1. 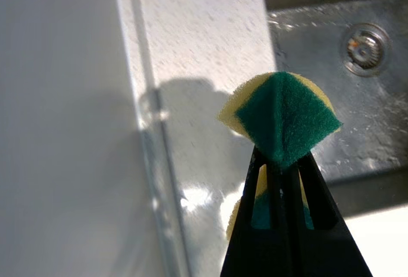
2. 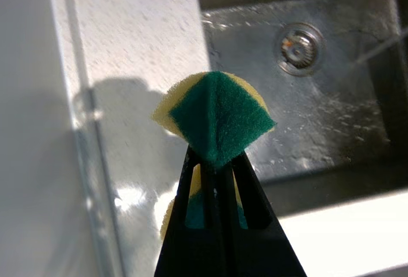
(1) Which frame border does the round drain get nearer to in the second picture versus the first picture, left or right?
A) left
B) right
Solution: A) left
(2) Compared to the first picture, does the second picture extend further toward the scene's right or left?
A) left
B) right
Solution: B) right
